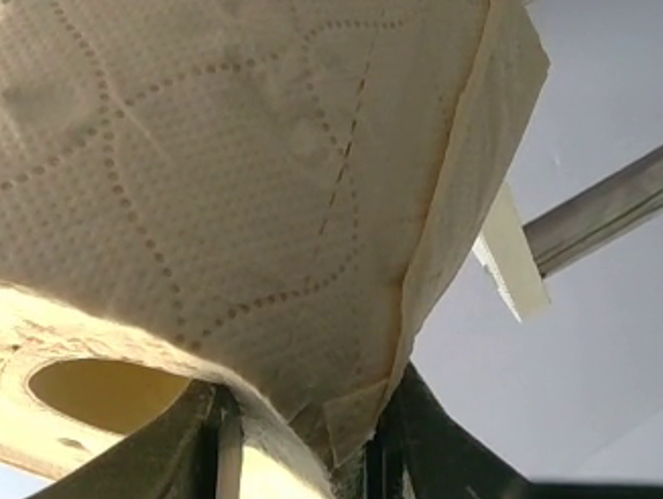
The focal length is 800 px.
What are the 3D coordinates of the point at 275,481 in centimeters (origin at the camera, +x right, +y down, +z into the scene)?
(-0.9, 3.9, 13.4)

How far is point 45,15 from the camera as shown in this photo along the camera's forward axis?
0.341ft

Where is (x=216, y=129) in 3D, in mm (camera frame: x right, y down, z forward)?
(-14, -15, 100)

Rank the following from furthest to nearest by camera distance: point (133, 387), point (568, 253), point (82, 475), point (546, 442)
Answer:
1. point (546, 442)
2. point (568, 253)
3. point (133, 387)
4. point (82, 475)

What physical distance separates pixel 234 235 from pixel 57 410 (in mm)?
64

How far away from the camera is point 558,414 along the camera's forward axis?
78.1 centimetres

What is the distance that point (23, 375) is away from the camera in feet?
0.421

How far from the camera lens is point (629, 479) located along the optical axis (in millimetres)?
829

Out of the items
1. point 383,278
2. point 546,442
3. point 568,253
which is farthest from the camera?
point 546,442

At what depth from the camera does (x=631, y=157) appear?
0.576 metres

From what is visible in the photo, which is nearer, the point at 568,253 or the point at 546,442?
the point at 568,253

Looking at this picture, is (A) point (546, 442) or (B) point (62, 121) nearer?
(B) point (62, 121)

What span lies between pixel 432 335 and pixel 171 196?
540mm

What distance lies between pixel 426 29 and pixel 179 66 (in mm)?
40

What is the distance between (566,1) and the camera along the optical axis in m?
0.464

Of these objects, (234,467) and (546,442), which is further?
(546,442)

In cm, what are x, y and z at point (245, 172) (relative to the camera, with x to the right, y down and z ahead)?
(-1.1, -0.9, 10.0)

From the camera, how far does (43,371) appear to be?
134 millimetres

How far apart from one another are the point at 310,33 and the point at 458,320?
529mm

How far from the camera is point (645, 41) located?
1.670ft

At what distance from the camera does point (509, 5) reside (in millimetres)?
137

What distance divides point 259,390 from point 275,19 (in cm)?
4.9
